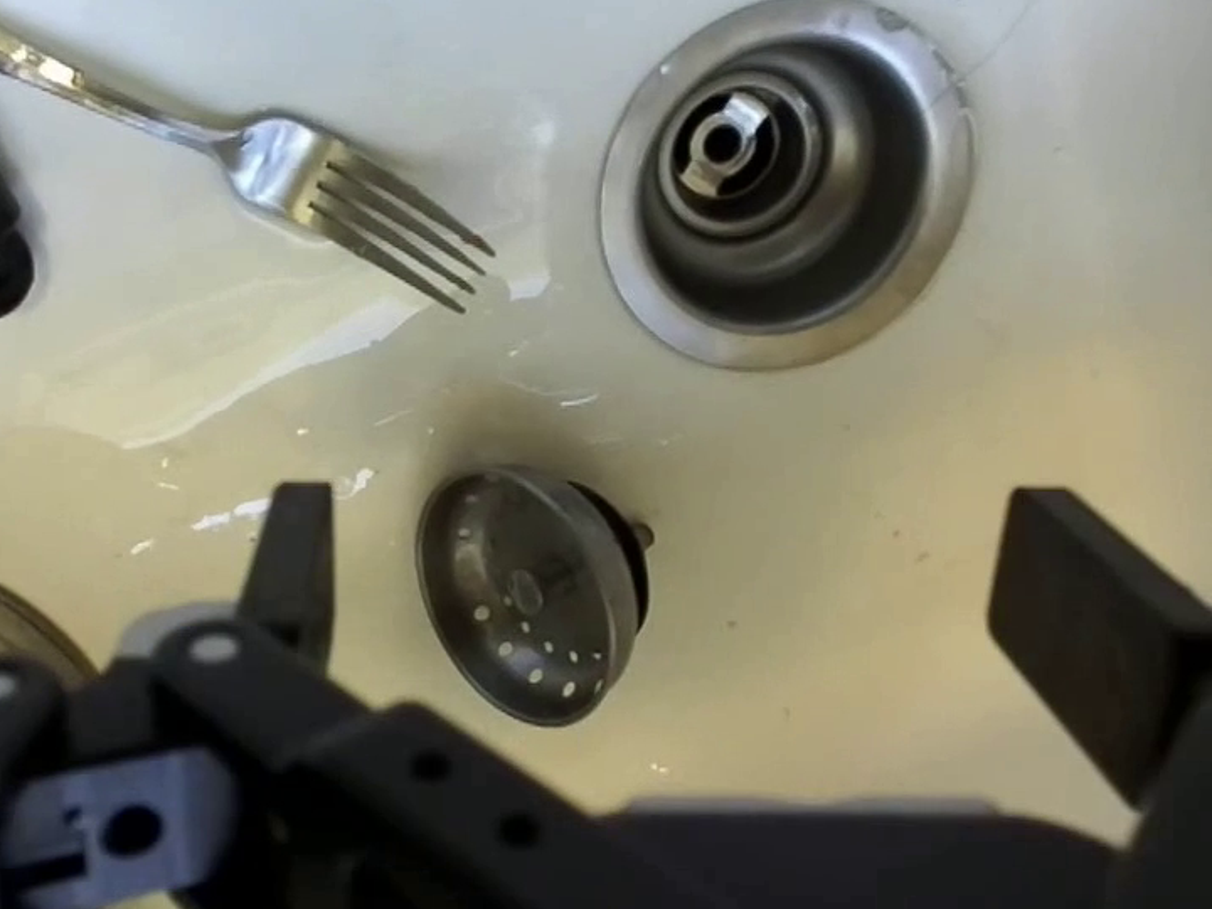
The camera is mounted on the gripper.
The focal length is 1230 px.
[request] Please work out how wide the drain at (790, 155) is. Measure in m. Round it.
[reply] Looks like 0.11 m.
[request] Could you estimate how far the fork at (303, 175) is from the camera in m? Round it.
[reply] Depth: 0.33 m.
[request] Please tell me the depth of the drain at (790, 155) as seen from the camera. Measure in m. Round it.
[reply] It's roughly 0.36 m from the lens.
